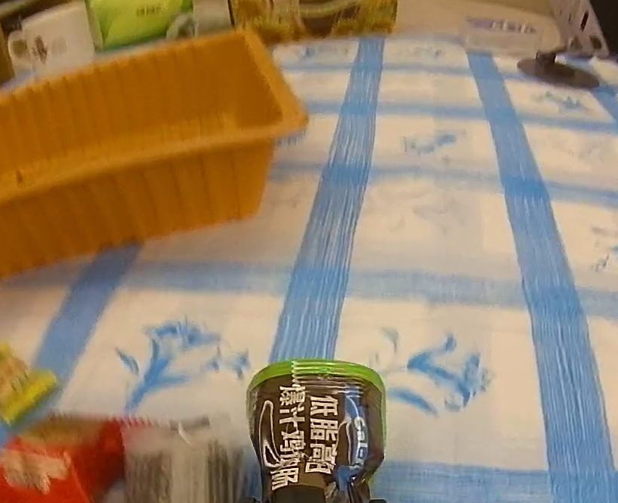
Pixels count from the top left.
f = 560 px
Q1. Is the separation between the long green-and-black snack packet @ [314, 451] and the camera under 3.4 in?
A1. nope

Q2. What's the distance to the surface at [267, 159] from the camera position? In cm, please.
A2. 30.4 cm or so.

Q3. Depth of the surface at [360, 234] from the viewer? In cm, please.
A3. About 31.4 cm.

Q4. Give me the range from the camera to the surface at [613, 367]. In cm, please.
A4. 22.6 cm from the camera.

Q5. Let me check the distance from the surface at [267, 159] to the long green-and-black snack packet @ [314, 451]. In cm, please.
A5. Roughly 19.4 cm.

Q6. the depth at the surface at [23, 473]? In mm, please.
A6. That's 161 mm.

